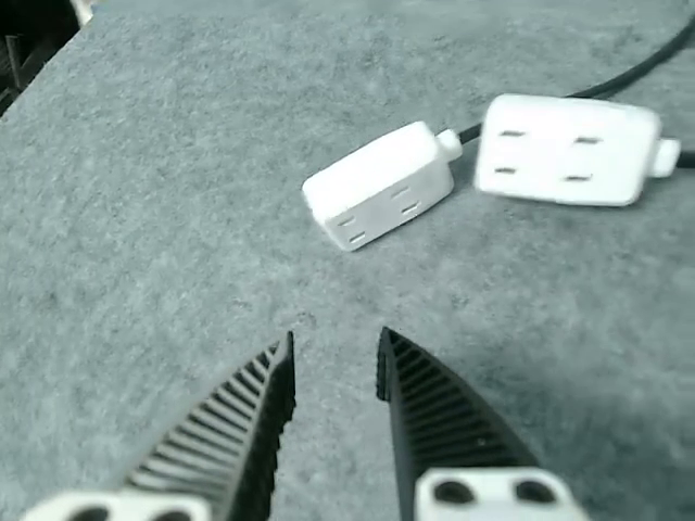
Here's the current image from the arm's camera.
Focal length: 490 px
farther one between pixel (641,72) and pixel (253,135)	Pixel (253,135).
depth of pixel (654,192)	159 millimetres.
farther of pixel (659,115) and pixel (484,477)	Pixel (659,115).
camera-to-pixel (125,25) distance	305 millimetres.
pixel (200,361) camera range	190 millimetres.
